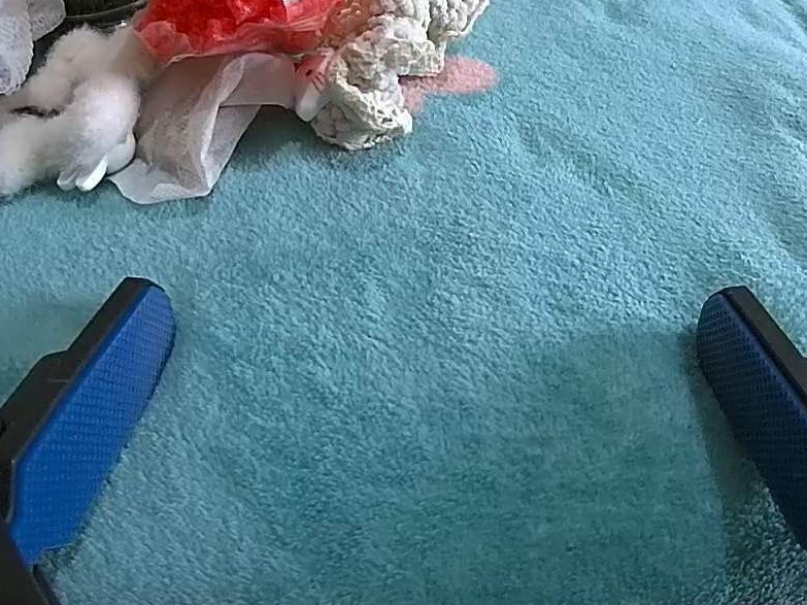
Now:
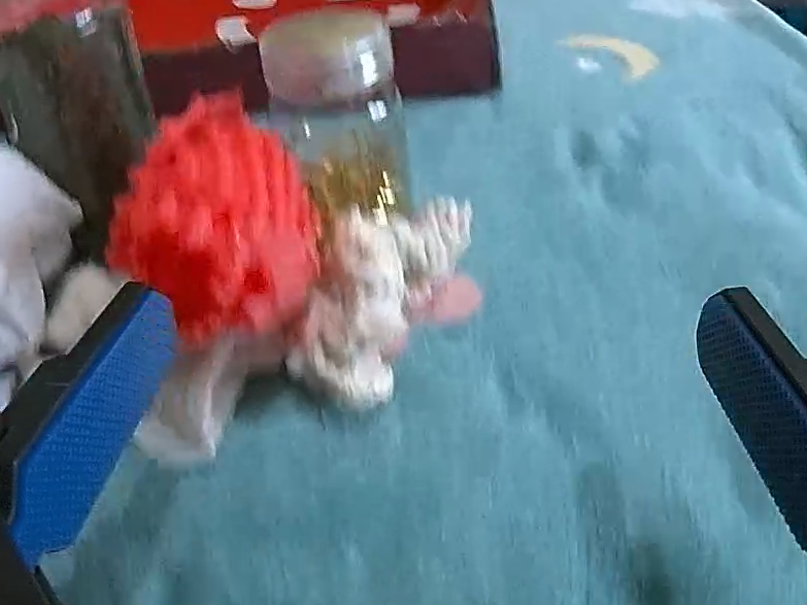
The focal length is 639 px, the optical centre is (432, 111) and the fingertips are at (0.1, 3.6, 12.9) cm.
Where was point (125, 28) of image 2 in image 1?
out of view
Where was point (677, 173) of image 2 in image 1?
[677, 8]
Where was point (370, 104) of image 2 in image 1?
out of view
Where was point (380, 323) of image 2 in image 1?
[408, 44]
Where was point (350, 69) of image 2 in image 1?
out of view
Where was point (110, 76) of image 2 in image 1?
out of view
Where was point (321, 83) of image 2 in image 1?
out of view
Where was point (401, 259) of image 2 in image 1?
out of view
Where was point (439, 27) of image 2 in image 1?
out of view
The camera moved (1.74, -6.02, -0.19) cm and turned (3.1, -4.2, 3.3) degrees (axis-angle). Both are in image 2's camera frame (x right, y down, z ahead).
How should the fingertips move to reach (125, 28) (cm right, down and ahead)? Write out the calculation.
In image 1: out of view, so can't triangulate
Estimated depth ≈ 19.7 cm
Right of the camera ≈ -10.4 cm
Down from the camera ≈ -2.8 cm
From the fingertips = (right, down, depth) - fingertips = (-10.4, -2.8, 19.7) - (0.1, 3.6, 12.9) = (-10.5, -6.4, 6.8) cm
Between the fingers? no
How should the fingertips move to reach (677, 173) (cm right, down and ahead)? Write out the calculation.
In image 1: (677, 8)
Lens distortion: too large to triangulate
Estimated depth ≈ 24.3 cm
Right of the camera ≈ 9.9 cm
Down from the camera ≈ 2.5 cm
From the fingertips = (right, down, depth) - fingertips = (9.9, 2.5, 24.3) - (0.1, 3.6, 12.9) = (9.8, -1.1, 11.4) cm
Between the fingers? no
